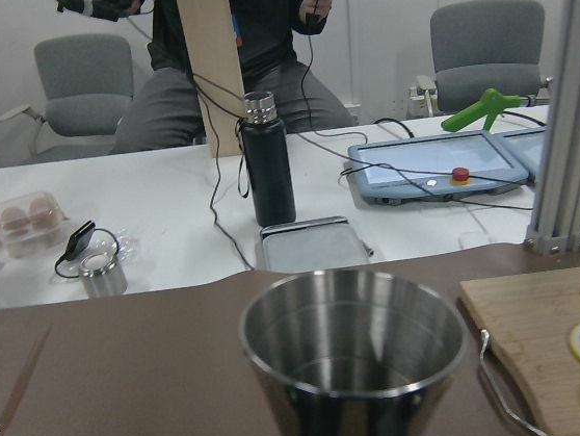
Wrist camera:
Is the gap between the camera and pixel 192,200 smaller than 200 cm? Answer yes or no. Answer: Yes
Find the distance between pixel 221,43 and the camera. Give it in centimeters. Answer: 98.9 cm
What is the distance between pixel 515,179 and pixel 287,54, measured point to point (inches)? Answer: 33.5 in
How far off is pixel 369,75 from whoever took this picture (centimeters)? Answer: 237.6 cm
